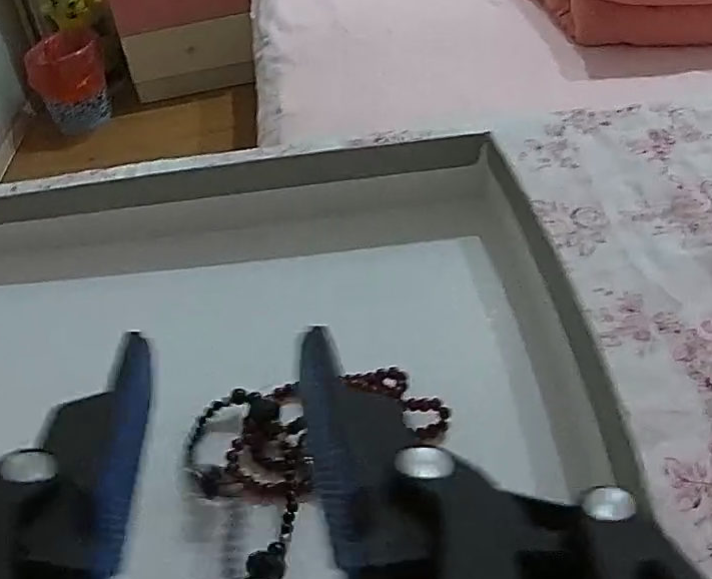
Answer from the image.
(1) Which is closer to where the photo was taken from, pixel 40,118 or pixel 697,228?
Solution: Pixel 697,228.
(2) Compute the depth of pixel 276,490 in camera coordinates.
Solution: About 7.3 in.
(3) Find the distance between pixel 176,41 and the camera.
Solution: About 69.2 in.
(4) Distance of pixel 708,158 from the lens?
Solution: About 11.2 in.
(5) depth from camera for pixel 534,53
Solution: About 40.0 in.
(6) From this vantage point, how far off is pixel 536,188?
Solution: About 11.1 in.
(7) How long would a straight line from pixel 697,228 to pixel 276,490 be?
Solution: About 8.2 in.
